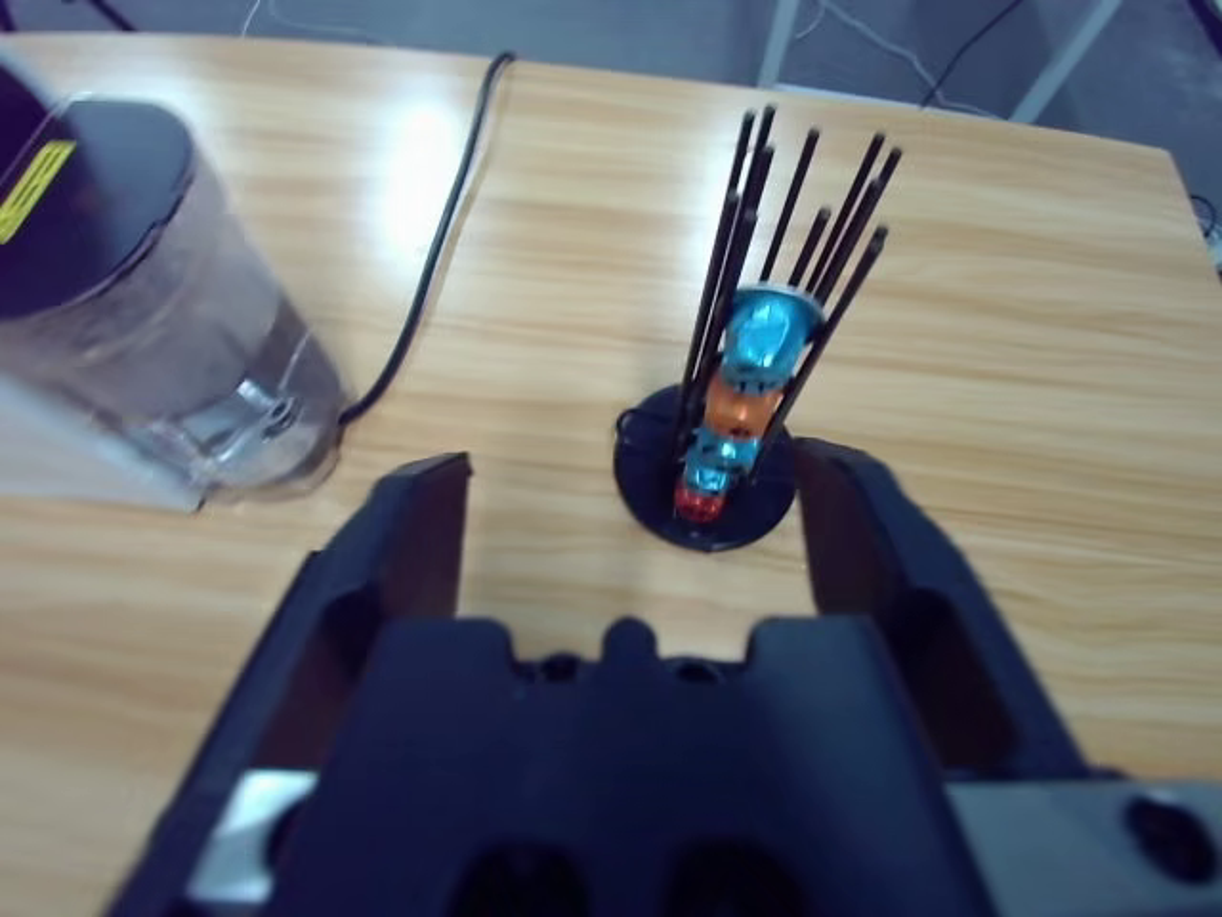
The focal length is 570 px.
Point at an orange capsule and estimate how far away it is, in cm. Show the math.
Location: (736, 415)
Edge pixels: (707, 401), (770, 418)
Apparent span = sqrt((770 - 707)^2 + (418 - 401)^2) = 65 px
True span ≈ 2.4 cm
Distance = focal length * true span / apparent span = 570 * 2.4 / 65 = 21.0 cm
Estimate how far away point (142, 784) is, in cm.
26.4
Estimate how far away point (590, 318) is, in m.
0.38
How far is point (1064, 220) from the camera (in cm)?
43.9
